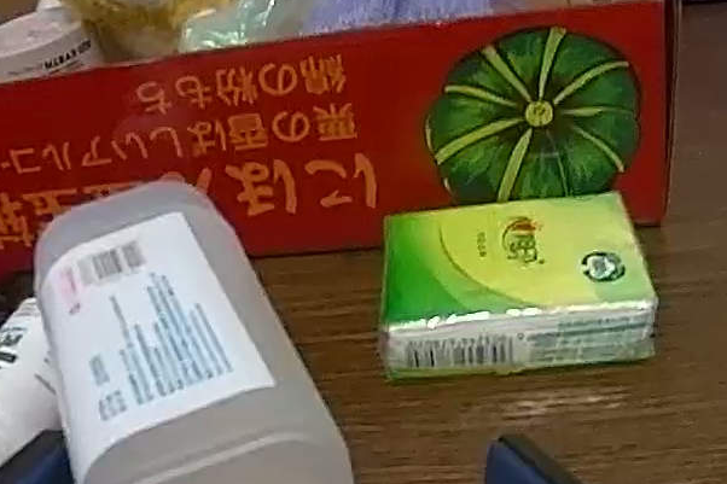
Would someone who claims the green tissue pack lies right of the image centre be mistaken?
=> no
A vertical partition drawn in the image halfway between the green tissue pack and the white spray bottle @ (x=6, y=380) splits the picture in two. Which part holds the green tissue pack: left or right?
=> right
The red cardboard box @ (x=163, y=151) lands on which side, right or left, if the image is flipped side-to-side?
=> right
